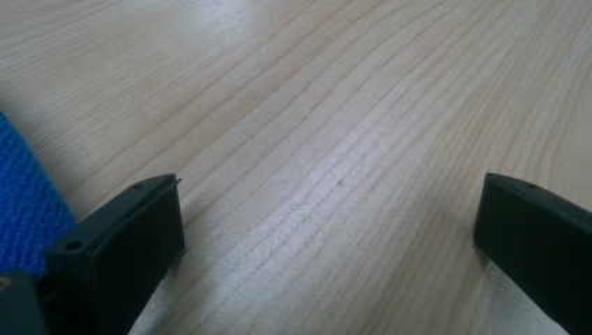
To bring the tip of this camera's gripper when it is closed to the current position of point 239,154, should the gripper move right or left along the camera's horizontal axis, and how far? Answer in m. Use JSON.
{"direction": "left", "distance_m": 0.030}

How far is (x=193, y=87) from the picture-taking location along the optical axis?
0.12m

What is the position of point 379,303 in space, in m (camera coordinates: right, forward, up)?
(0.024, 0.088, -0.040)

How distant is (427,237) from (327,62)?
0.08m

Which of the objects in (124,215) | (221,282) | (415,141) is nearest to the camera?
(124,215)

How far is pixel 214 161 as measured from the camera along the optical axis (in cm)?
10.9

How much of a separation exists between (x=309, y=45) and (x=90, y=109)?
0.309ft

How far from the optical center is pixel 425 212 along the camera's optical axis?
100 mm

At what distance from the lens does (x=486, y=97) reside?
0.12m

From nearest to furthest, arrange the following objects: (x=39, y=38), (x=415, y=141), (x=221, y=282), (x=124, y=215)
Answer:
(x=124, y=215), (x=221, y=282), (x=415, y=141), (x=39, y=38)

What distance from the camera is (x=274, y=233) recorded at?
0.320 ft

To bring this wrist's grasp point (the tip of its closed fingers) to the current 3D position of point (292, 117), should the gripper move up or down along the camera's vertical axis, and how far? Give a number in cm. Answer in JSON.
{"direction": "up", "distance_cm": 2.7}

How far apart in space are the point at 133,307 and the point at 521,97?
150mm

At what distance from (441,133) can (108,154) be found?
12.4cm

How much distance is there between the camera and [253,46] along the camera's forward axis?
134 mm

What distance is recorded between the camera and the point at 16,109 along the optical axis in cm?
11.9

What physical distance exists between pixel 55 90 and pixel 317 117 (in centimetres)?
10.8

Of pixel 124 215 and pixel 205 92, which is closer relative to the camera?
pixel 124 215

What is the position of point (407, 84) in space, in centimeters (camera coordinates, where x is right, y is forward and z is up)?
(4.6, 12.5, 3.4)

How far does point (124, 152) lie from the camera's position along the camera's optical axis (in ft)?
0.36

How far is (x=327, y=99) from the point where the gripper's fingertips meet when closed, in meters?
0.04

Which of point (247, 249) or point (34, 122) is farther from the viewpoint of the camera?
point (34, 122)

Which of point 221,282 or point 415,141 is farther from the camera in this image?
point 415,141

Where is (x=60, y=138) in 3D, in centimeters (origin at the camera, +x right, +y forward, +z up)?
(-8.9, 11.3, 1.1)

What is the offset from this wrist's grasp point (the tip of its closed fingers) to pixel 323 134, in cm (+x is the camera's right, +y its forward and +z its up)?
(0.0, 0.0, 2.0)

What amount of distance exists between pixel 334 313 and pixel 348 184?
0.04 meters

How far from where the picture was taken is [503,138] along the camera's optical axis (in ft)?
0.37
